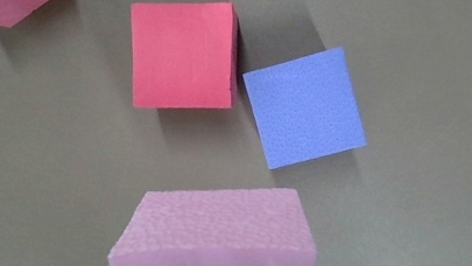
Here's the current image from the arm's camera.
The purple block at (304, 106) — how wide is it in reality? No need to be exact.
The real width of the purple block at (304, 106) is roughly 6 centimeters.
Looking at this photo, what's the depth of the purple block at (304, 106)? No need to be exact.
The picture puts the purple block at (304, 106) at a depth of 27 centimeters.
